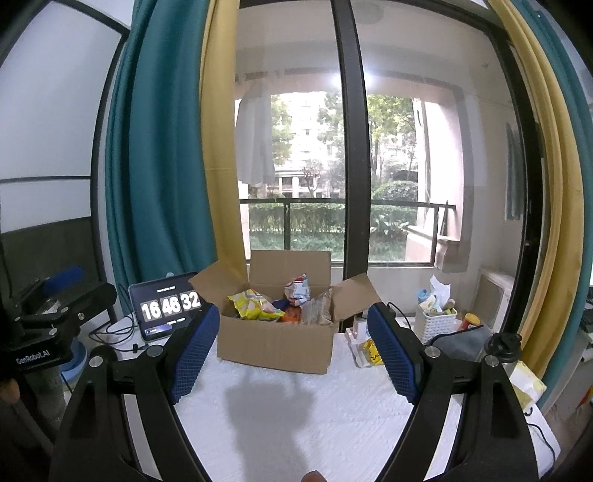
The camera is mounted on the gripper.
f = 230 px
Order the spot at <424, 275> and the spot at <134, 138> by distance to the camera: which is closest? the spot at <134, 138>
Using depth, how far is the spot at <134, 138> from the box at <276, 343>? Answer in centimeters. ~72 centimeters
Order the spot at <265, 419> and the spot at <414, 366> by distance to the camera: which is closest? the spot at <414, 366>
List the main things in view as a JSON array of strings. ["cardboard box", "packaged items", "digital clock", "white table", "teal curtains", "yellow curtains", "window", "white basket", "black robot arms"]
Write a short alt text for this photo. A robot's view of an open cardboard box of packaged items on a white table in front of a large window.
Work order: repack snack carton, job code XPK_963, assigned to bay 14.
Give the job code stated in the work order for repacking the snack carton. The job code is XPK_963.
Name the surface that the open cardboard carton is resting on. On the white-covered table
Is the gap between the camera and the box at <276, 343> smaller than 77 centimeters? yep
